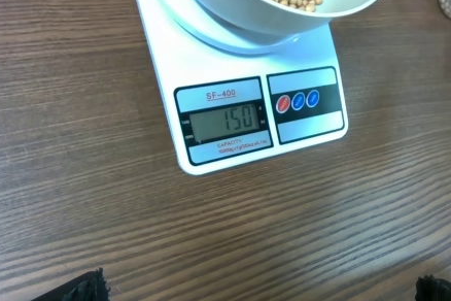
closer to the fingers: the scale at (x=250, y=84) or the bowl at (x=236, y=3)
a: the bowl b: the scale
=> a
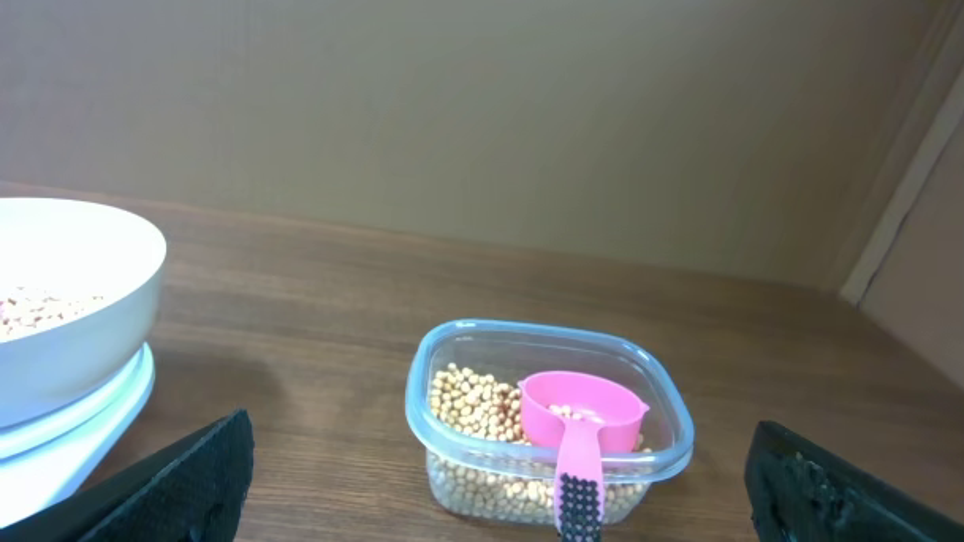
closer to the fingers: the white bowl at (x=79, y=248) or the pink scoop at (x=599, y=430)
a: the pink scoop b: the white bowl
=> a
